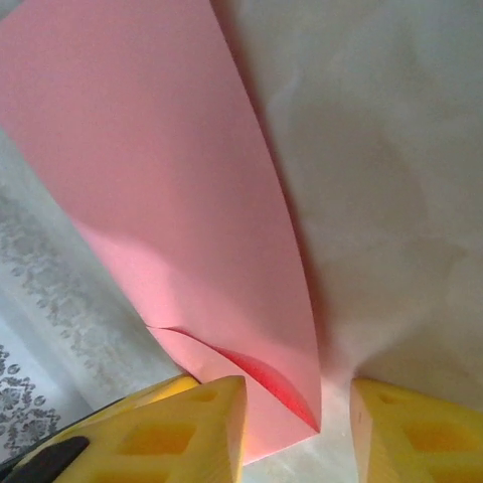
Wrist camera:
In the photo, the pink paper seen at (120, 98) is found to the left of the gripper.
For pointing at the pink paper, the required shift in the wrist image is up.
From the lens, the pink paper is about 9.1 cm away.
